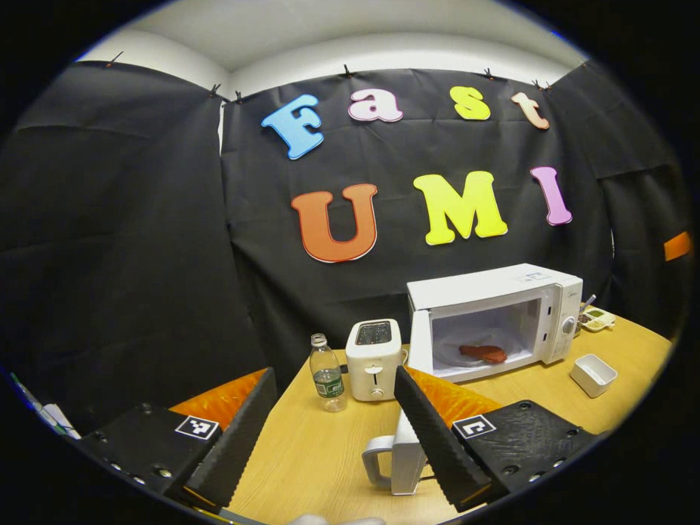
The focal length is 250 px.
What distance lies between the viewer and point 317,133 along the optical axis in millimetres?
823

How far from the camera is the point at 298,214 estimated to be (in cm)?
83.5

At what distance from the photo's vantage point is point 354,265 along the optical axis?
2.732ft

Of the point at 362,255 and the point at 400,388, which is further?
the point at 362,255

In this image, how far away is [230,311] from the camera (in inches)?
29.22

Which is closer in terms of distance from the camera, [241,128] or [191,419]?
[191,419]

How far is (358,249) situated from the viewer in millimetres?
830

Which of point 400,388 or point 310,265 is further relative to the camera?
point 310,265

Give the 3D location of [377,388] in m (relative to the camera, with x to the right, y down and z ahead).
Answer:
(0.060, 0.300, 0.440)

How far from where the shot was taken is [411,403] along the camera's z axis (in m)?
0.11

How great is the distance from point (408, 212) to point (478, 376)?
2.084 ft

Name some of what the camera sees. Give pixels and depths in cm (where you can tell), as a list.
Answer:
- water bottle (327, 374)
- open microwave (498, 313): 58.9 cm
- food (483, 353): 47.9 cm
- small square black-and-white marker (195, 427)
- door handle (380, 464)

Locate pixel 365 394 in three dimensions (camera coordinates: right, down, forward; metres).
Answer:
(0.038, 0.323, 0.448)

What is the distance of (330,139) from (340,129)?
65 millimetres

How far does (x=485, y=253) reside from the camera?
805mm

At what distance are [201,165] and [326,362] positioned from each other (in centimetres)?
86.0

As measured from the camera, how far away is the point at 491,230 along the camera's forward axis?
80.3 cm

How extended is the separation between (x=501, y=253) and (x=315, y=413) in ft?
2.81
